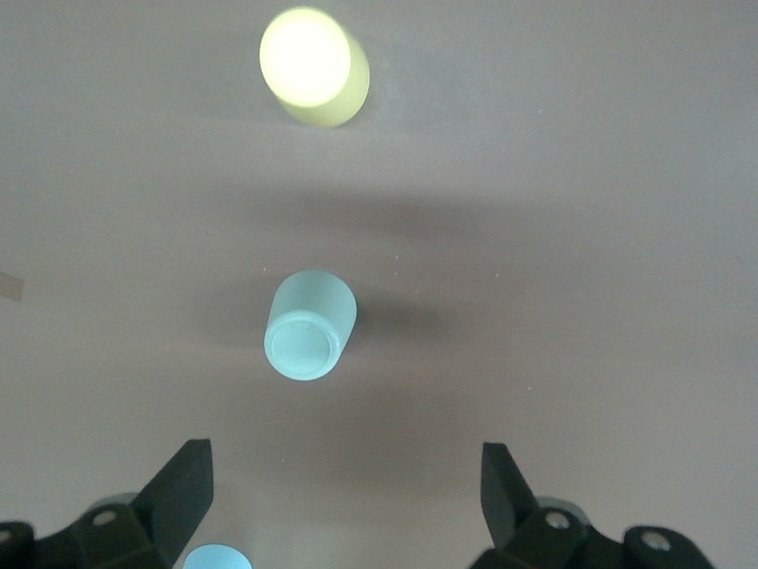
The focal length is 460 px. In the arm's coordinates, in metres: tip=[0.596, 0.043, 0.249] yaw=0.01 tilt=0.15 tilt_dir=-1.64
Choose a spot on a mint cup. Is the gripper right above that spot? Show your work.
Mint cup: at (314, 308)
Going straight down, the gripper lands at: (370, 278)
Offset right in the image ≈ -0.039 m
Offset up in the image ≈ -0.004 m
Image right, in the arm's axes = (cos(yaw), sin(yaw)) = (cos(0.01), sin(0.01)) = (1.000, 0.010)
Image up, in the arm's axes = (-sin(yaw), cos(yaw)) = (-0.010, 1.000)
Move = offset right × image right + offset up × image up = -0.039 × (1.000, 0.010) + (-0.004) × (-0.010, 1.000) = (-0.039, -0.004) m
New position = tip + move = (0.596, 0.043) + (-0.039, -0.004) = (0.557, 0.039) m
Length of the move = √((-0.039)² + (-0.004)²) = 0.039 m
Lined up (within 0.02 m)? 0.039 ≥ 0.02, so no
